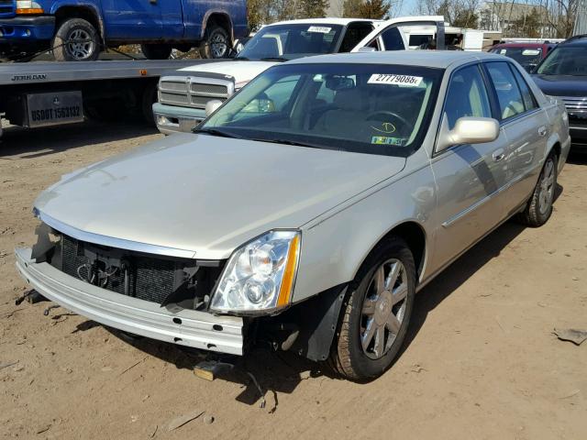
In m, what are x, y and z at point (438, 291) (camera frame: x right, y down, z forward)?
(1.03, 0.50, 4.39)

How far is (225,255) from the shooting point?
8.50 feet

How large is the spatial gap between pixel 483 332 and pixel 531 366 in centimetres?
42

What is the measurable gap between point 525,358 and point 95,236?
2.43 m

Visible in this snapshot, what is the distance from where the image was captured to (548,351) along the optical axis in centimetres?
359

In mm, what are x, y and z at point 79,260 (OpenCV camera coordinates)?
(-1055, 201, 3047)

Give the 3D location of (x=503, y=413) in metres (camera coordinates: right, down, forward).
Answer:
(1.02, 0.94, 3.00)

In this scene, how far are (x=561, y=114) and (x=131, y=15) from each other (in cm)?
745

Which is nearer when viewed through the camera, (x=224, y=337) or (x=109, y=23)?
(x=224, y=337)

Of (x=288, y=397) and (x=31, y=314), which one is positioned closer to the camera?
(x=288, y=397)

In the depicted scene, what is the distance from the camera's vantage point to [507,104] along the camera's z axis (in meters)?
4.77

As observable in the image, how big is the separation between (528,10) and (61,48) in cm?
3284

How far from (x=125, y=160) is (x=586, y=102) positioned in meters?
6.77

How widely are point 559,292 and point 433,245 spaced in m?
1.40

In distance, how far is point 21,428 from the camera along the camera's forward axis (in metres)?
2.88

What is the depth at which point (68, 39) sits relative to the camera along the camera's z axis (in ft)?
31.4

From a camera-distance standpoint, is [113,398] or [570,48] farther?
[570,48]

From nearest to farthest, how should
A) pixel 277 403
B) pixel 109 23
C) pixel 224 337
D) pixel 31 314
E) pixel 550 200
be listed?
pixel 224 337, pixel 277 403, pixel 31 314, pixel 550 200, pixel 109 23

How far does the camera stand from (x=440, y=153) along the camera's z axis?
364 centimetres

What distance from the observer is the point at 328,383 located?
324 cm

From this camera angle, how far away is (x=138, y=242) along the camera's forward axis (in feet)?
8.88

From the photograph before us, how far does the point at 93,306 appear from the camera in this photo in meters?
2.88

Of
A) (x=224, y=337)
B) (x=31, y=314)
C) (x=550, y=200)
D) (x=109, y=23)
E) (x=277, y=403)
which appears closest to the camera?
(x=224, y=337)
